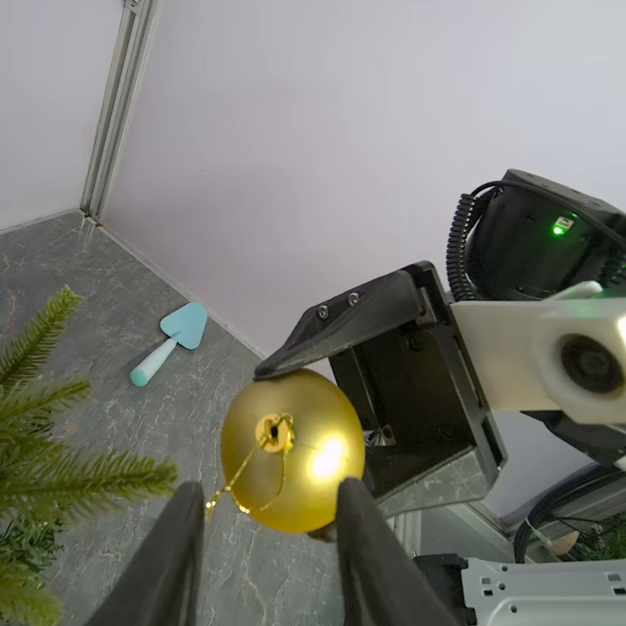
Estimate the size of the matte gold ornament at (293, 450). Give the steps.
Real span ~ 5.3 cm
Edge pixels: (222, 428), (362, 471)
Span in pixels = sqrt((362 - 222)**2 + (471 - 428)**2) = 146 px
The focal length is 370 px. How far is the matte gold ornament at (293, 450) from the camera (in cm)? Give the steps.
Distance = focal length * real span / span in pixels = 370 * 5.3 / 146 = 13.4 cm
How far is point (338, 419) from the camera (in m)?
0.133
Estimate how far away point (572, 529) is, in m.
0.623
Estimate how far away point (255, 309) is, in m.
0.712
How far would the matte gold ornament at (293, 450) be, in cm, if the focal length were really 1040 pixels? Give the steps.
Distance = focal length * real span / span in pixels = 1040 * 5.3 / 146 = 37.8 cm
